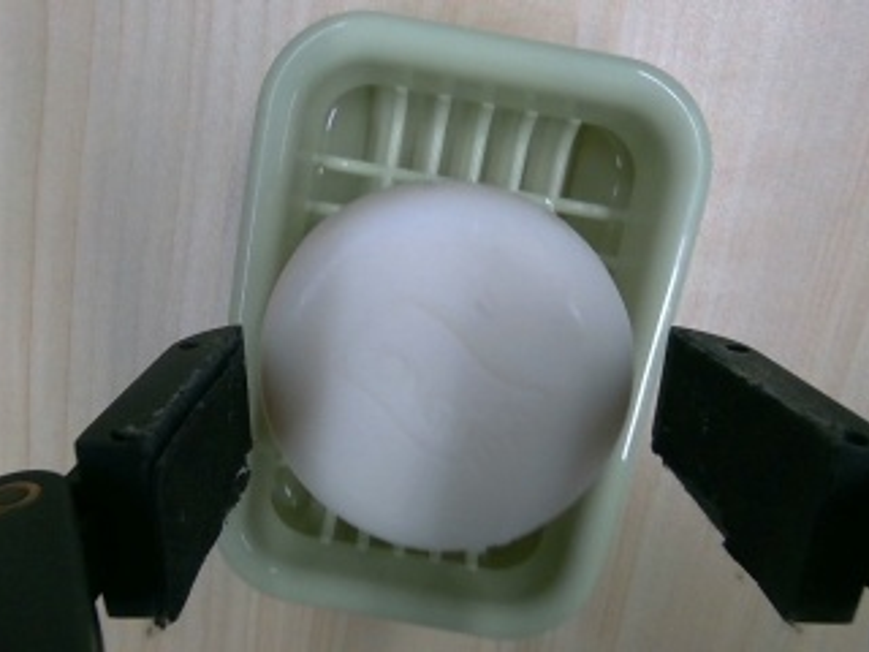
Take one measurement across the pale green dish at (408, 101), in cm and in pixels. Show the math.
Real size ≈ 12.0 cm
Edge pixels: (397, 616), (502, 39)
Apparent size = √((502 - 397)² + (616 - 39)²) = 586 px
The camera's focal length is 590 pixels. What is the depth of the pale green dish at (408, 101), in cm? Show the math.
Distance from the camera = focal length × real size / apparent size = 590 × 12.0 / 586 = 12.1 cm
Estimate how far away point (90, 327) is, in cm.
15.2
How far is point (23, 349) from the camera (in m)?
0.154
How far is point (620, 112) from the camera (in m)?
0.108
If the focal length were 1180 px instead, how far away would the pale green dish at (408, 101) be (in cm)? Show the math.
Distance from the camera = focal length × real size / apparent size = 1180 × 12.0 / 586 = 24.2 cm
